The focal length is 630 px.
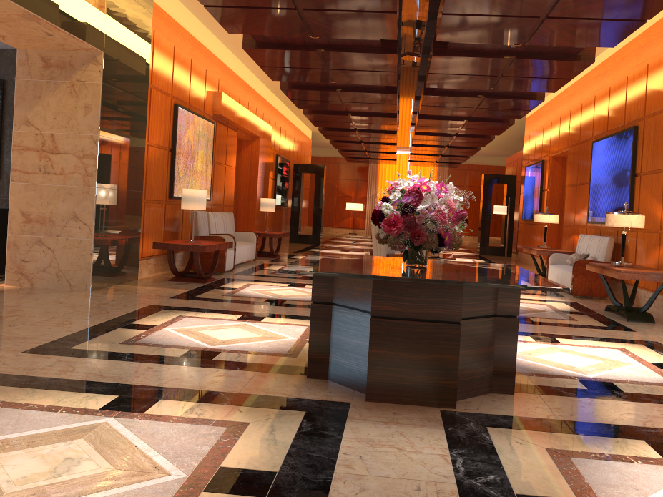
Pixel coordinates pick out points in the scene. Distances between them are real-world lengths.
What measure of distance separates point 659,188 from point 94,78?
719cm

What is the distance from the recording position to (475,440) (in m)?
3.15

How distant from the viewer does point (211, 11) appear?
7.14m

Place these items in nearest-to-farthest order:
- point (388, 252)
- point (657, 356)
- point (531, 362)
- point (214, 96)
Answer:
point (531, 362)
point (657, 356)
point (388, 252)
point (214, 96)

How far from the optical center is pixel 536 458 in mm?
2954

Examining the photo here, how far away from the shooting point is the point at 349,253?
652 inches

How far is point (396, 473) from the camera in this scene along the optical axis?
2.70 metres

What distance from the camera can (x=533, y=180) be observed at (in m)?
15.7

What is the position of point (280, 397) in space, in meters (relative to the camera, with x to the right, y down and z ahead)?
(-0.29, 0.85, 3.68)

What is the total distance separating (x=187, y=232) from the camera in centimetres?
1073

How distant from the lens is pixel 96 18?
6939 mm

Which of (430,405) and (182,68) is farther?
(182,68)

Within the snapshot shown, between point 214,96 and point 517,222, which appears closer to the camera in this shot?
point 214,96

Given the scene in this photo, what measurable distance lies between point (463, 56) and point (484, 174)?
1117 cm

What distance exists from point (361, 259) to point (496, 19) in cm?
371

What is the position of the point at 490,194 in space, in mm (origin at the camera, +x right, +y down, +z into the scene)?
(4887, -1666, 19258)

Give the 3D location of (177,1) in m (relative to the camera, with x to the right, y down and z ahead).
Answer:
(-2.36, -3.77, 9.57)

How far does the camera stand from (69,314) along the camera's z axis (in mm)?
5887

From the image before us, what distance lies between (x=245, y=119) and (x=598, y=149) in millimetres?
7069

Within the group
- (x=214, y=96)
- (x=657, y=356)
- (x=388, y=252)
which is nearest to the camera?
(x=657, y=356)

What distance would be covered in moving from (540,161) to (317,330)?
40.6 ft

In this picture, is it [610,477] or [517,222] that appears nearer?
[610,477]

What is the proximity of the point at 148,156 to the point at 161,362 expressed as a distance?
16.8 feet
